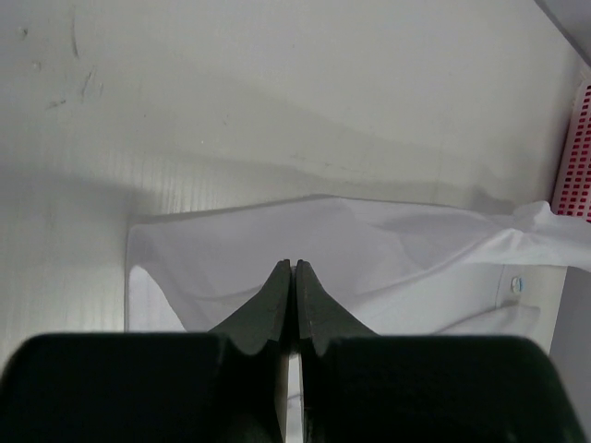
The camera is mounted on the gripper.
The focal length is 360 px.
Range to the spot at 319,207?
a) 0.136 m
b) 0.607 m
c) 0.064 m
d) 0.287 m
d
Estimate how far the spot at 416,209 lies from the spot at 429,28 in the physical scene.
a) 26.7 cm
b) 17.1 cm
b
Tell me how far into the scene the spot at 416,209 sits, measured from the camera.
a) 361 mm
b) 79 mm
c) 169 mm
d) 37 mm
a
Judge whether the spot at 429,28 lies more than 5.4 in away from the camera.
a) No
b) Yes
b
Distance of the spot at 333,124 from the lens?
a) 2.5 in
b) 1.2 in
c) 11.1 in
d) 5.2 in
c
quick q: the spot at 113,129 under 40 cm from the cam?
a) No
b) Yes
b
